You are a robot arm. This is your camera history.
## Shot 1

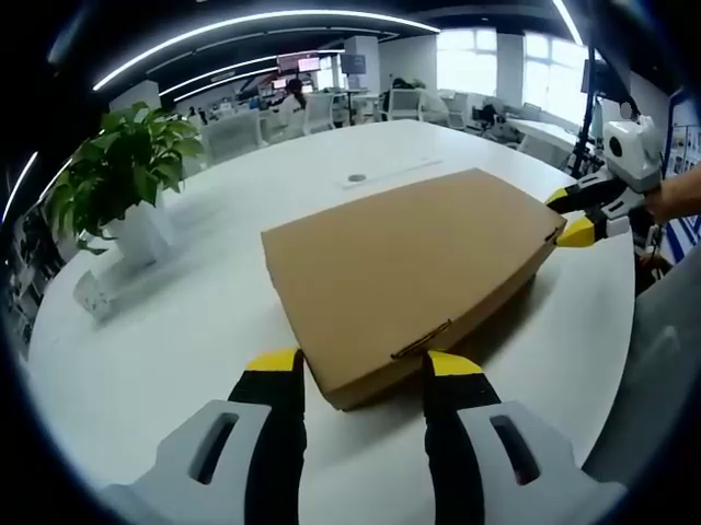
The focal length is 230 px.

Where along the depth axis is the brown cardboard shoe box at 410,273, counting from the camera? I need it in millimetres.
153
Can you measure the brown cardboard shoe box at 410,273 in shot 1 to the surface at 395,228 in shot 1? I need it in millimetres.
52
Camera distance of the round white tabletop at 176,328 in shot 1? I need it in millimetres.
222
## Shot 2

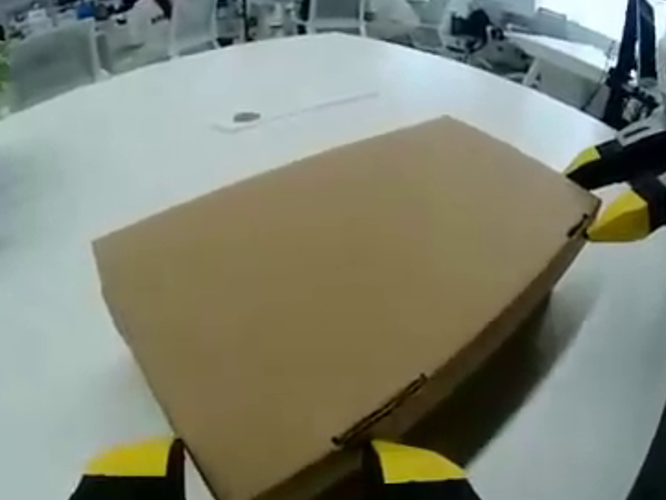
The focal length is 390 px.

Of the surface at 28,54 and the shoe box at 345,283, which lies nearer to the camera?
shoe box at 345,283
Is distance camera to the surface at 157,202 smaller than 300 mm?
no
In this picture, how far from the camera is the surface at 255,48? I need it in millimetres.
955
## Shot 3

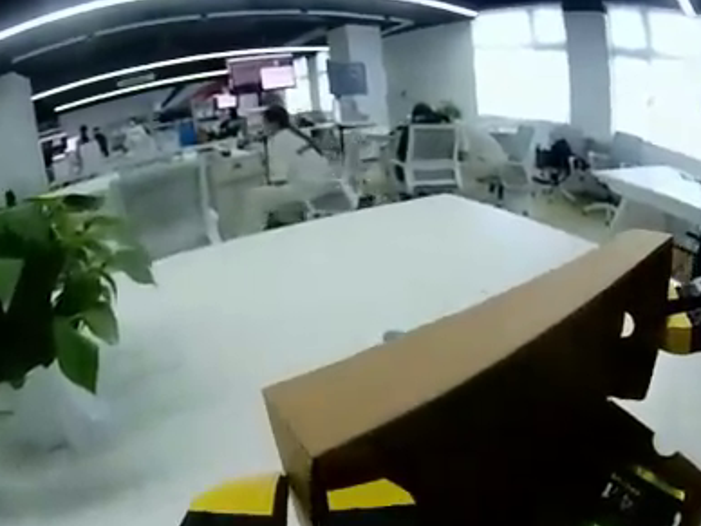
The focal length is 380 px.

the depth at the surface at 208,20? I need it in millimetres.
4629
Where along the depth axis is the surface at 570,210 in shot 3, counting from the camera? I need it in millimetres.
3842
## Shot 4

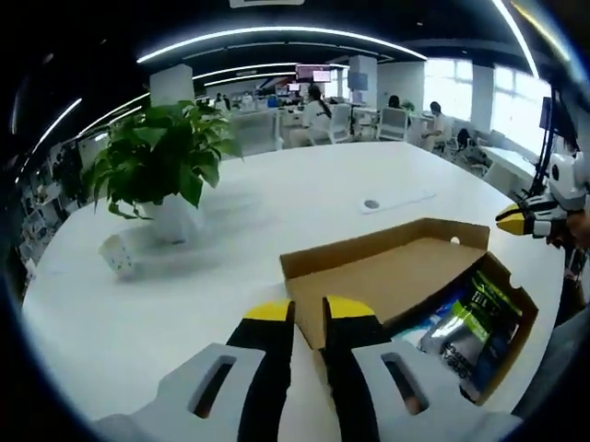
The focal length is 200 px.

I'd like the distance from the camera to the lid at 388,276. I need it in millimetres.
238
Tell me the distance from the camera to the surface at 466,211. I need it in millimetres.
436
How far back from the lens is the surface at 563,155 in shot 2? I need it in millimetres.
521
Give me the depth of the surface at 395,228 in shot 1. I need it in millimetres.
192
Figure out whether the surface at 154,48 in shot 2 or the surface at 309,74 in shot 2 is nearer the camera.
surface at 309,74 in shot 2
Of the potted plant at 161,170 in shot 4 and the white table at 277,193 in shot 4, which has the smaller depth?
potted plant
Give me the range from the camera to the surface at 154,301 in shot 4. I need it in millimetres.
254
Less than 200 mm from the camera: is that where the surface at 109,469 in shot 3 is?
no
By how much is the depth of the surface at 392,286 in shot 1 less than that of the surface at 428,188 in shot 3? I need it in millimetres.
3026
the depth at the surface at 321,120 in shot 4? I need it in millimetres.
2361
